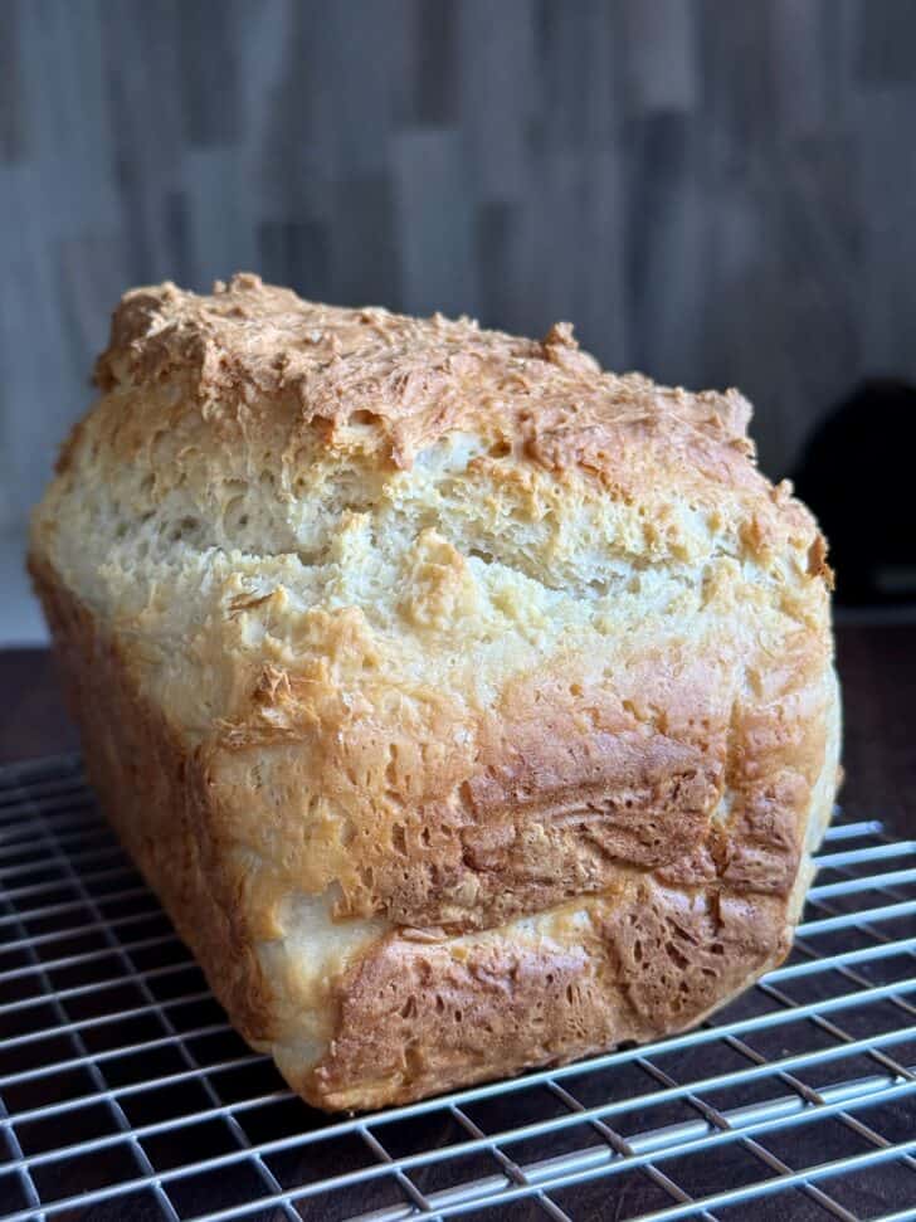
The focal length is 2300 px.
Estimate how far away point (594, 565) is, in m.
0.431
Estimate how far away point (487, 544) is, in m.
0.431
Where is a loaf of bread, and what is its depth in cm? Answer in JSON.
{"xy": [439, 685], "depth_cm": 40.8}
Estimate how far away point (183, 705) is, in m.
0.429
